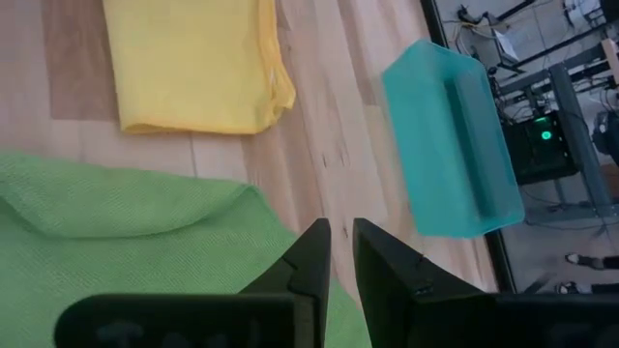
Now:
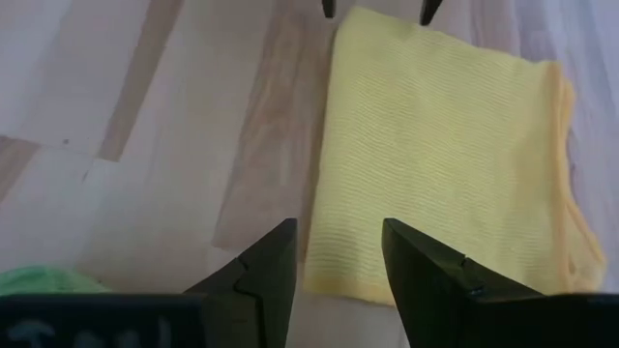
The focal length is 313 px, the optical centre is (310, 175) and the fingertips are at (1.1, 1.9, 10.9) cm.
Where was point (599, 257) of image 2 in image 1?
[290, 88]
